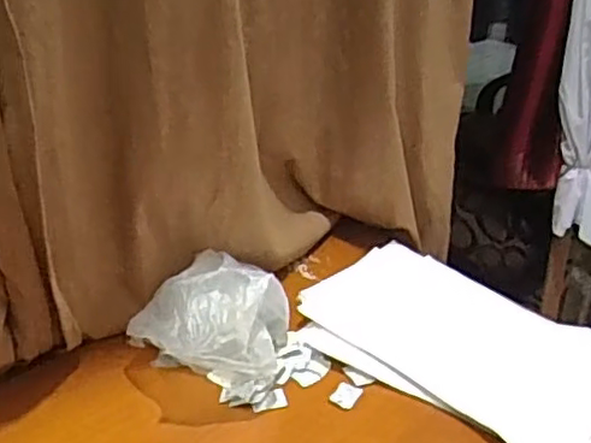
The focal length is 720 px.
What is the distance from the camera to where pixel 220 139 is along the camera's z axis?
0.856 metres

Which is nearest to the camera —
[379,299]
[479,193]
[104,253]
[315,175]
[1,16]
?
[1,16]

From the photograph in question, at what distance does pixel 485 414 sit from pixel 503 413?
21mm

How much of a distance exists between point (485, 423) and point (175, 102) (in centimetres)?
51.1

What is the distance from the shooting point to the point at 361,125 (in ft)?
3.465

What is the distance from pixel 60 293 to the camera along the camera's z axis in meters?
0.838

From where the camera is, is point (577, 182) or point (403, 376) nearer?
point (403, 376)

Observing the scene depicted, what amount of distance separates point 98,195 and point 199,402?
278mm

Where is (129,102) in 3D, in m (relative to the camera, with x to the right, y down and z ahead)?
(-0.184, -0.131, 0.796)

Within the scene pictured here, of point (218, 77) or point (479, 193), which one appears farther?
point (479, 193)

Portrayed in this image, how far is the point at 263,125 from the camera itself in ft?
3.423

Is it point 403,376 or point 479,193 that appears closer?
point 403,376

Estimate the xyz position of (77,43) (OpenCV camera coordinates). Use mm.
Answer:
(-223, -181, 733)

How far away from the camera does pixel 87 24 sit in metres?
0.727

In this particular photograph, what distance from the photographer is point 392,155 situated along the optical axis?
106.4 cm

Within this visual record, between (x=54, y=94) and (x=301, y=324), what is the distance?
1.470 ft

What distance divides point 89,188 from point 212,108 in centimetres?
17.1

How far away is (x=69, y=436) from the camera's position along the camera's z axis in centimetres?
82.6

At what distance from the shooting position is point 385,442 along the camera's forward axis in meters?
0.829

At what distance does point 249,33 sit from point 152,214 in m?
0.267

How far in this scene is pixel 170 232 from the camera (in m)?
0.918

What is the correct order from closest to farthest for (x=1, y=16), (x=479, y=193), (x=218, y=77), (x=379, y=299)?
(x=1, y=16)
(x=218, y=77)
(x=379, y=299)
(x=479, y=193)

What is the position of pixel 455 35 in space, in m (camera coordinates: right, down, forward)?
(0.233, -0.271, 1.059)
